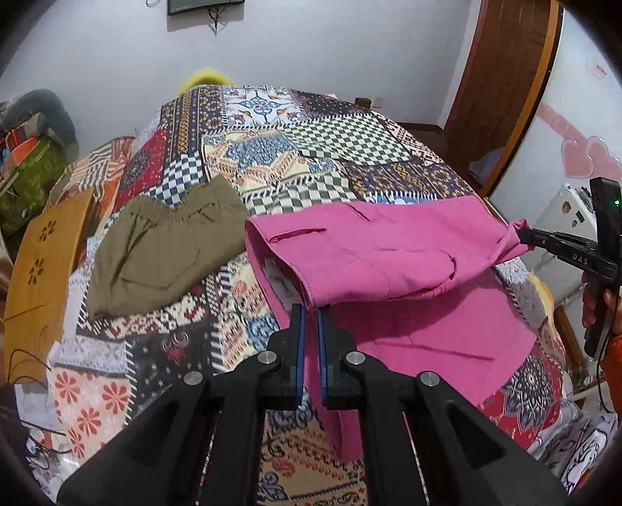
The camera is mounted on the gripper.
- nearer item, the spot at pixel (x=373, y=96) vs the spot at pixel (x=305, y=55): the spot at pixel (x=305, y=55)
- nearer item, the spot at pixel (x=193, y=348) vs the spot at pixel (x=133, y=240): the spot at pixel (x=193, y=348)
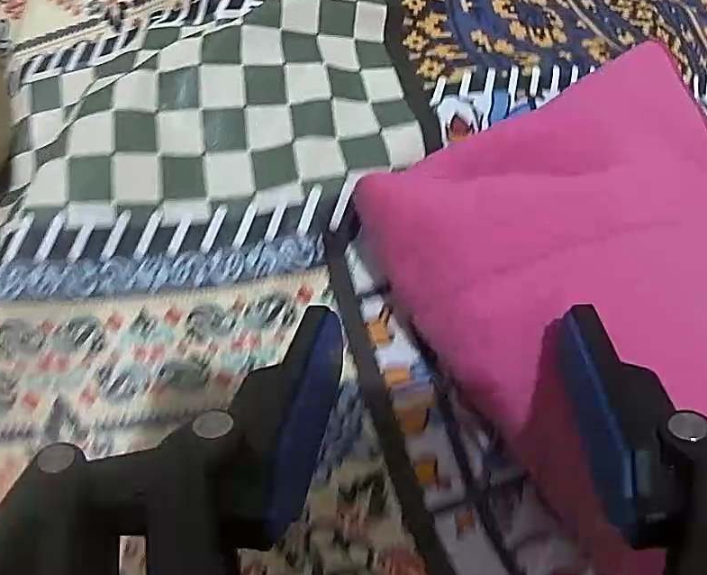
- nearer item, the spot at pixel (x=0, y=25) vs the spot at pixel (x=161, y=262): the spot at pixel (x=161, y=262)
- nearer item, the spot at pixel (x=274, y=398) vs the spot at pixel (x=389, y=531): the spot at pixel (x=274, y=398)
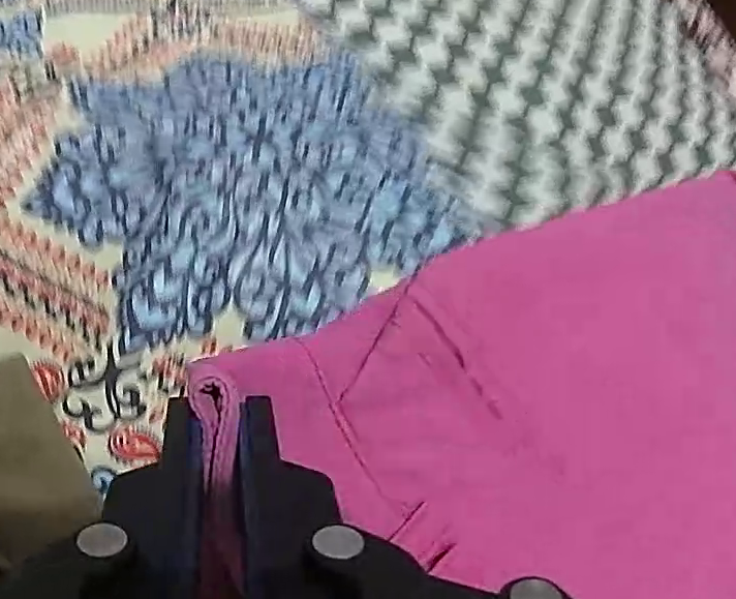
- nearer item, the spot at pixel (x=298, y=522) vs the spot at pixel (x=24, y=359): the spot at pixel (x=298, y=522)
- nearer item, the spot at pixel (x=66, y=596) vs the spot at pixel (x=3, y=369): the spot at pixel (x=66, y=596)
